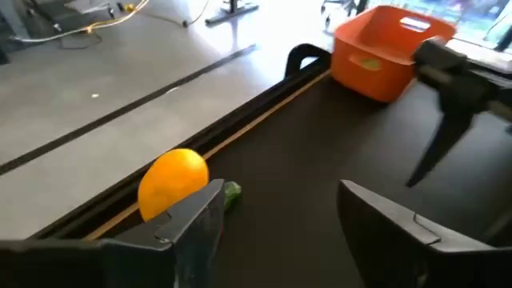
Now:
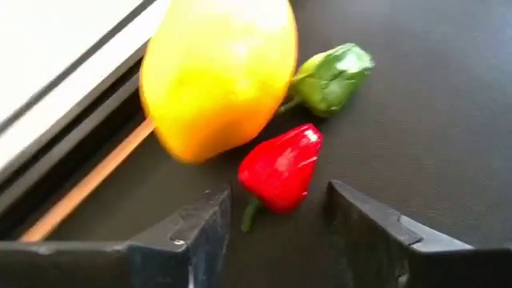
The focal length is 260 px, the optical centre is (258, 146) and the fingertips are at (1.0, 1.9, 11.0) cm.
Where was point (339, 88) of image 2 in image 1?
[225, 200]
